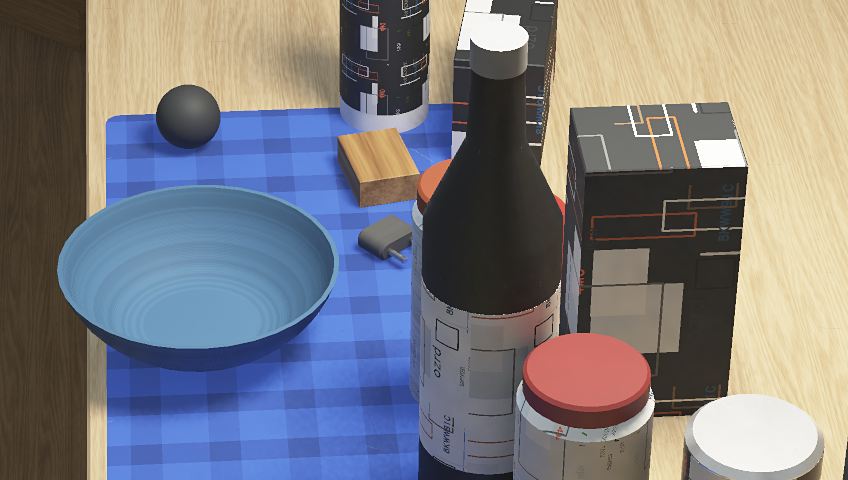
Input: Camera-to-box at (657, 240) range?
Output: 171 cm
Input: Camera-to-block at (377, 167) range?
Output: 196 cm
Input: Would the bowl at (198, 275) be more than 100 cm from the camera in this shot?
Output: Yep
